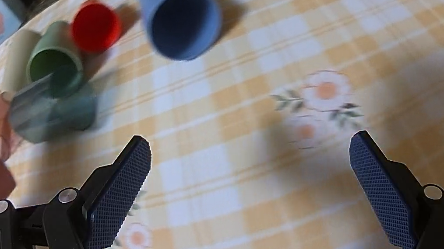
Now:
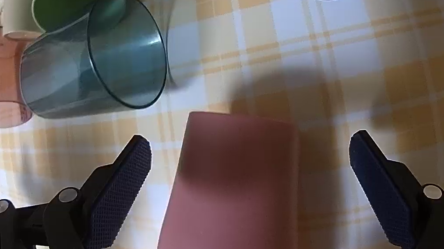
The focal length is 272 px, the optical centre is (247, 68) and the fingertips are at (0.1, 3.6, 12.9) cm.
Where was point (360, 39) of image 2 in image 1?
[198, 80]
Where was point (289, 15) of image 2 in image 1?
[161, 75]
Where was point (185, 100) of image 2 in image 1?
[103, 129]
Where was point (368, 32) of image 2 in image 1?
[203, 75]
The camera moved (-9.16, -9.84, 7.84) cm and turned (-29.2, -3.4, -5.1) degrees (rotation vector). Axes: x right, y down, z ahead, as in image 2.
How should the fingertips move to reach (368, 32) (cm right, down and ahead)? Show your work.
Same point in image 1: (203, 75)
Lens distortion: too large to triangulate
Depth ≈ 14.4 cm
Right of the camera ≈ 7.0 cm
Down from the camera ≈ -2.1 cm
Offset = (right, down, depth) - fingertips = (7.0, -2.1, 14.4) - (0.1, 3.6, 12.9) = (6.9, -5.7, 1.5) cm
Would the fingertips close on that exact spot? no
